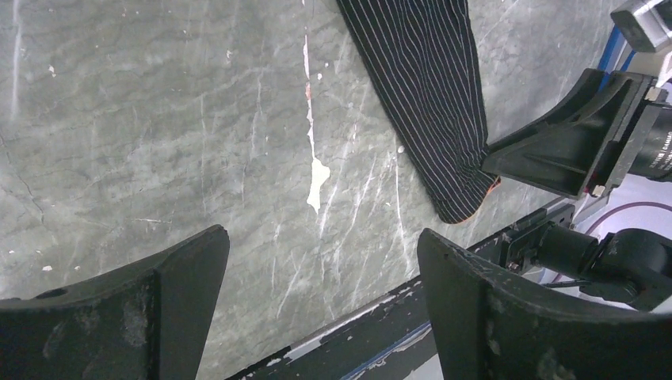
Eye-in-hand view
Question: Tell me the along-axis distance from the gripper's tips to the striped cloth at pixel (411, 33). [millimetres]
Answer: 166 mm

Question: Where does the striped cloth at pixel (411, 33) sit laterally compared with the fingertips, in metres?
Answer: 0.060 m right

